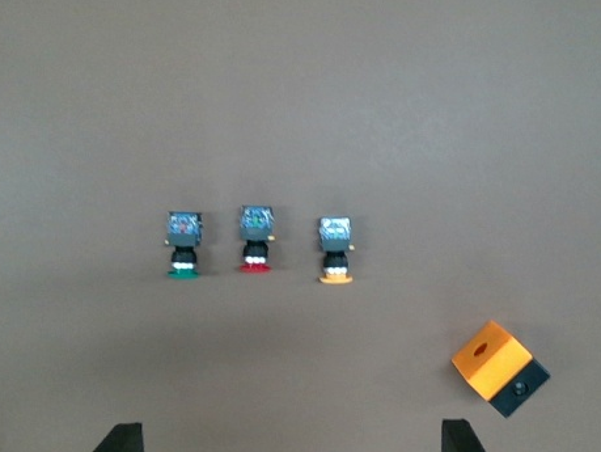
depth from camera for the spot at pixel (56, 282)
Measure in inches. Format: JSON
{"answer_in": 25.4}
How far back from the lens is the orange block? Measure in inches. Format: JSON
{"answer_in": 21.4}
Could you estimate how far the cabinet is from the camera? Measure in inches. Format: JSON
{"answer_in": null}
